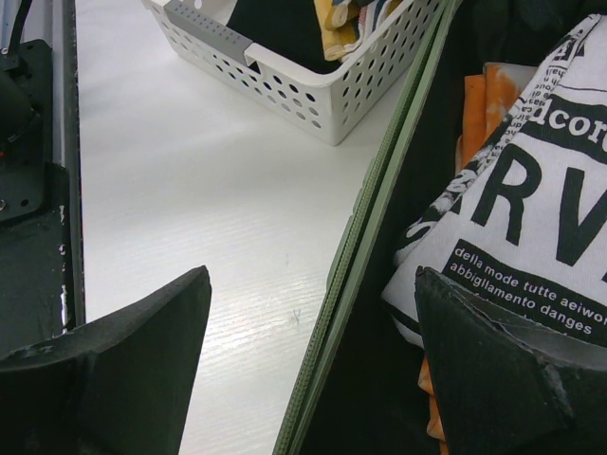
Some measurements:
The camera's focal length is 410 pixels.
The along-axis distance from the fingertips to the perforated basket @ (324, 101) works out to 15.0cm.
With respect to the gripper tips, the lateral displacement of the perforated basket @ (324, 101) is 0.8cm to the right.
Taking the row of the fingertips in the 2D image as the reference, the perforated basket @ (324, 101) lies above it.
